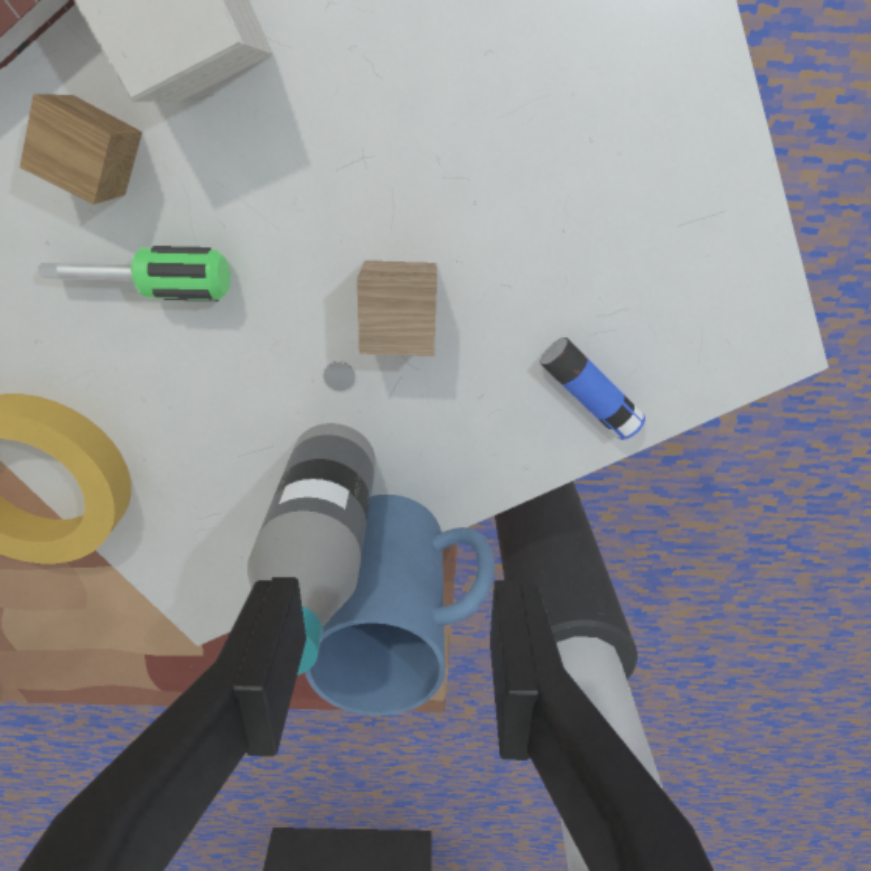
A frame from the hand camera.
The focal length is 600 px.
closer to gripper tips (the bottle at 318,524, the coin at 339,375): The bottle.
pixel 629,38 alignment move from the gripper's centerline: 10 cm to the right, then 14 cm up.
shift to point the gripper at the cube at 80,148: 15 cm to the left, then 10 cm up.
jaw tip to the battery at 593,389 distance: 22 cm.
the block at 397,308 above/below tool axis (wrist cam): 3 cm up.
